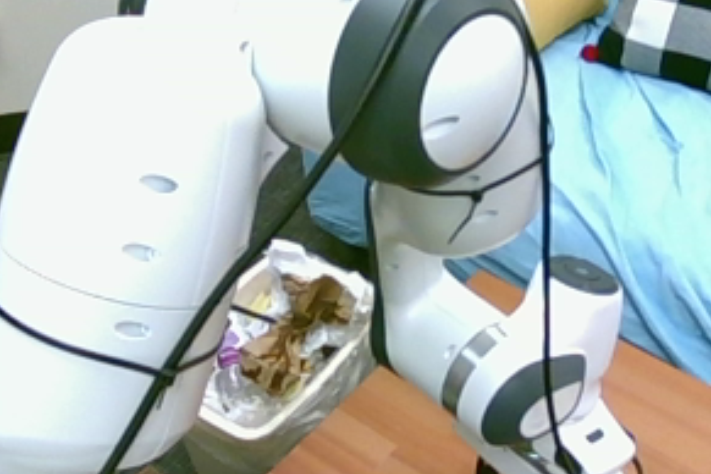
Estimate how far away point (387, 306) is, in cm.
81.0
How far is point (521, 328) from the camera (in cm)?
78.6
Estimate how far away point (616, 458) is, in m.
0.866
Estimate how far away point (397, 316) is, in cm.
81.0
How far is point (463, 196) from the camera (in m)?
0.587
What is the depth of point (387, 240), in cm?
72.8
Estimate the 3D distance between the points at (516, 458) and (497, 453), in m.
0.028
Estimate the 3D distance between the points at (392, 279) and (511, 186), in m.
0.207
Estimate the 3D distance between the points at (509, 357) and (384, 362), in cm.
12.7
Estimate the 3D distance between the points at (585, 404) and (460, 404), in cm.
13.9
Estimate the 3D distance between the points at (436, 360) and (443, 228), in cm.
20.1
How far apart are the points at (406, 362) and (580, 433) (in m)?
0.176
